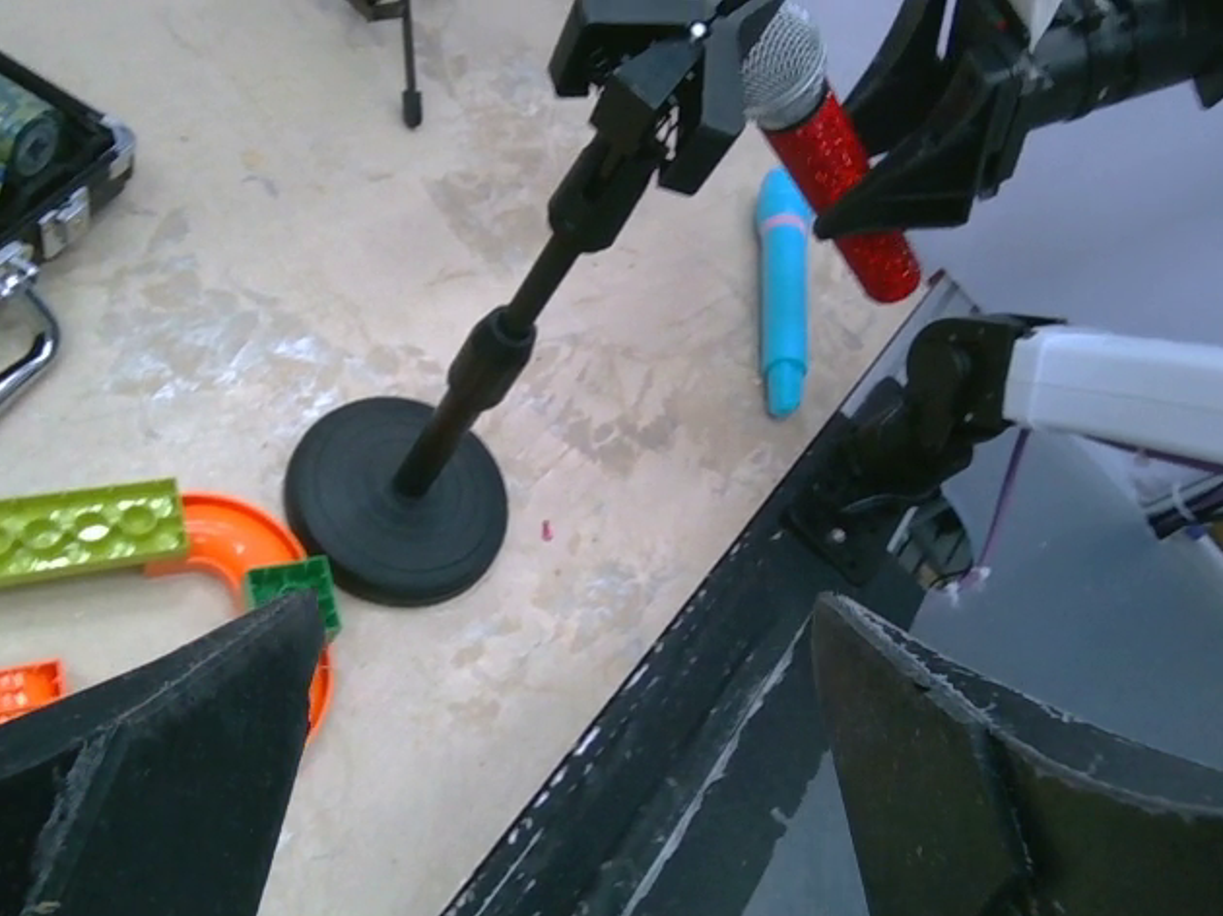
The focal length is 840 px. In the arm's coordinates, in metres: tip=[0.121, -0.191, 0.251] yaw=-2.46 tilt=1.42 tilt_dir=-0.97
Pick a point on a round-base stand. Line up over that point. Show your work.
Round-base stand: at (412, 546)
Spot straight below the gripper: (310, 819)
Error right in the image ≈ 0.022 m
Error up in the image ≈ 0.121 m
Image right, in the arm's axes = (cos(yaw), sin(yaw)) = (cos(-2.46), sin(-2.46)) = (-0.777, -0.630)
Image up, in the arm's axes = (-sin(yaw), cos(yaw)) = (0.630, -0.777)
Move = error right × image right + error up × image up = 0.022 × (-0.777, -0.630) + 0.121 × (0.630, -0.777) = (0.059, -0.108) m
Target = tip + move = (0.121, -0.191) + (0.059, -0.108) = (0.180, -0.299) m
Length of the move = √(0.059² + (-0.108)²) = 0.123 m
Lined up before moving (within 0.02 m)? 0.123 ≥ 0.02, so no
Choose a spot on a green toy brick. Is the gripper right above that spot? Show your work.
Green toy brick: at (6, 542)
Spot straight below the gripper: (310, 819)
Error right in the image ≈ -0.130 m
Error up in the image ≈ 0.082 m
Image right, in the arm's axes = (cos(yaw), sin(yaw)) = (cos(-2.46), sin(-2.46)) = (-0.777, -0.630)
Image up, in the arm's axes = (-sin(yaw), cos(yaw)) = (0.630, -0.777)
Move = error right × image right + error up × image up = -0.130 × (-0.777, -0.630) + 0.082 × (0.630, -0.777) = (0.153, 0.018) m
Target = tip + move = (0.121, -0.191) + (0.153, 0.018) = (0.274, -0.173) m
Length of the move = √(0.153² + 0.018²) = 0.154 m
Lined up (within 0.02 m)? 0.154 ≥ 0.02, so no
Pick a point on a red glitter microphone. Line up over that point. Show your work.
Red glitter microphone: at (794, 109)
Spot straight below the gripper: (310, 819)
Error right in the image ≈ 0.130 m
Error up in the image ≈ 0.292 m
Image right, in the arm's axes = (cos(yaw), sin(yaw)) = (cos(-2.46), sin(-2.46)) = (-0.777, -0.630)
Image up, in the arm's axes = (-sin(yaw), cos(yaw)) = (0.630, -0.777)
Move = error right × image right + error up × image up = 0.130 × (-0.777, -0.630) + 0.292 × (0.630, -0.777) = (0.083, -0.309) m
Target = tip + move = (0.121, -0.191) + (0.083, -0.309) = (0.204, -0.500) m
Length of the move = √(0.083² + (-0.309)²) = 0.320 m
Lined up before moving (within 0.02 m)? 0.320 ≥ 0.02, so no
